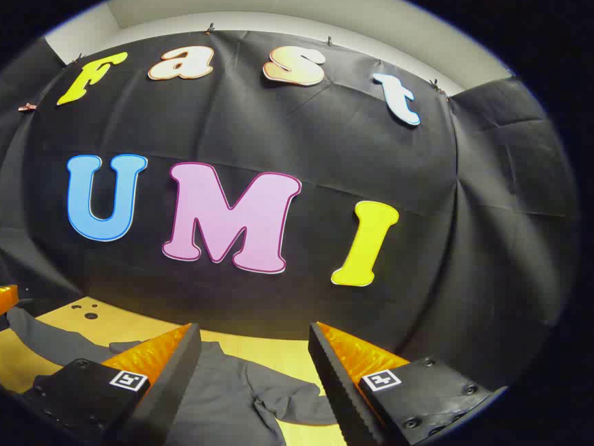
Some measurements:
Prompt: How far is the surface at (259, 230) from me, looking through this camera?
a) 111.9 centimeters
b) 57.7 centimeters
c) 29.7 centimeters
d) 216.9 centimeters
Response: b)

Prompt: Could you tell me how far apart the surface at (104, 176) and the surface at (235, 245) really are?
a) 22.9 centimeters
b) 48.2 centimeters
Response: b)

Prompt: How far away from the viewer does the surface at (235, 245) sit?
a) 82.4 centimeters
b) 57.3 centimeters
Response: b)

